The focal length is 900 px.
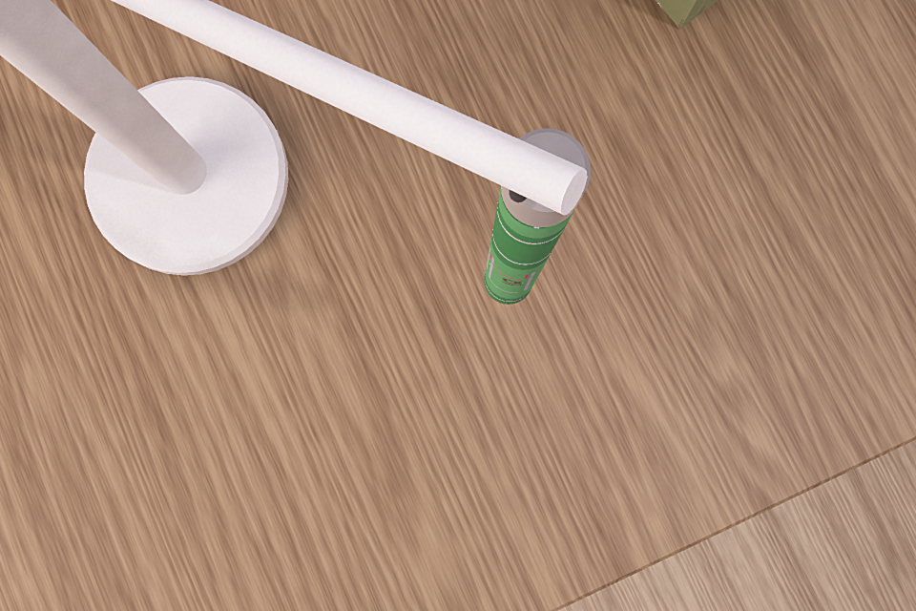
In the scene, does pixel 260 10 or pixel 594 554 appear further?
pixel 260 10

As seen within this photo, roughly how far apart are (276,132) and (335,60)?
0.337 m

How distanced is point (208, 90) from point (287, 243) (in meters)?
0.090

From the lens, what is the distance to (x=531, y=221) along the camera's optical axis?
6.07 inches

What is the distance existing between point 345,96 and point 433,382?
1.082 ft

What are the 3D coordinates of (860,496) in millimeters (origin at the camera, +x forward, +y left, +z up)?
(1380, -618, -294)

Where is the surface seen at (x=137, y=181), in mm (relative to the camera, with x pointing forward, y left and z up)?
(463, 165, 64)

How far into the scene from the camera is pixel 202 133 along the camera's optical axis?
0.467 m

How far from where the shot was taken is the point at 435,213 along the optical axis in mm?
475

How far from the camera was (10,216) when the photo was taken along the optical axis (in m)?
0.475

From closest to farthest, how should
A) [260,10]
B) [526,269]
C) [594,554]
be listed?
[526,269]
[594,554]
[260,10]

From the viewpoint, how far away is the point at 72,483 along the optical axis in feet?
1.500

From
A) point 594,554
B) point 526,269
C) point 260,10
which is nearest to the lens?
point 526,269

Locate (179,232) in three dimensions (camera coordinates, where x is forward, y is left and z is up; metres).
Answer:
(0.460, 0.142, 0.037)

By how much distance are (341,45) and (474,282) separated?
0.149 meters

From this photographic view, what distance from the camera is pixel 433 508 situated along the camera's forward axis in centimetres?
45.6

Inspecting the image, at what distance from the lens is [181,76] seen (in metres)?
0.485

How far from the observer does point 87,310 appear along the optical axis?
469 mm

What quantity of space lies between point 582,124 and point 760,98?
0.097m

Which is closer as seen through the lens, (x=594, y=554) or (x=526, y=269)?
(x=526, y=269)

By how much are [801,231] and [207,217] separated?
31.0cm

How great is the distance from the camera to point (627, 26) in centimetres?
48.9
